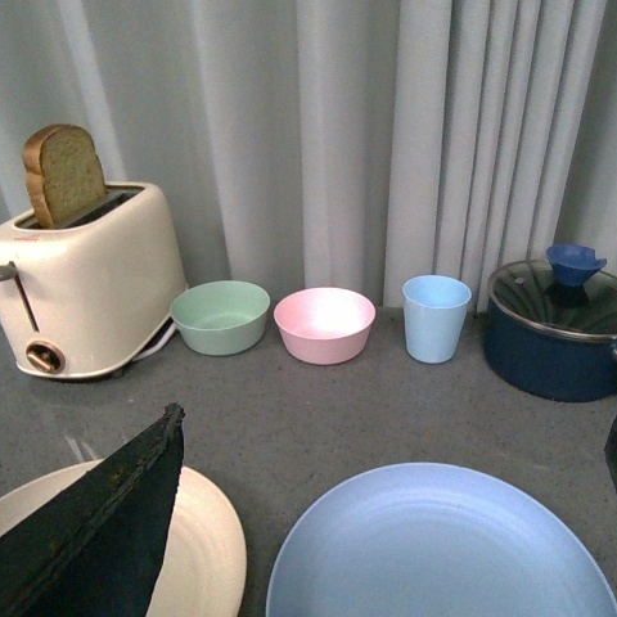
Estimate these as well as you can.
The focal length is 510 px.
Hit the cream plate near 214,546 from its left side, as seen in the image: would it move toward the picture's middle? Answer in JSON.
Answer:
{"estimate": "yes"}
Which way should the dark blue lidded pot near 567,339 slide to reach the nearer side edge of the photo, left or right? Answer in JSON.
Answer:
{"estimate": "right"}
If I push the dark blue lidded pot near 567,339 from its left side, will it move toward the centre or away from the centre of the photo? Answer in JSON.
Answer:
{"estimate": "away from the centre"}
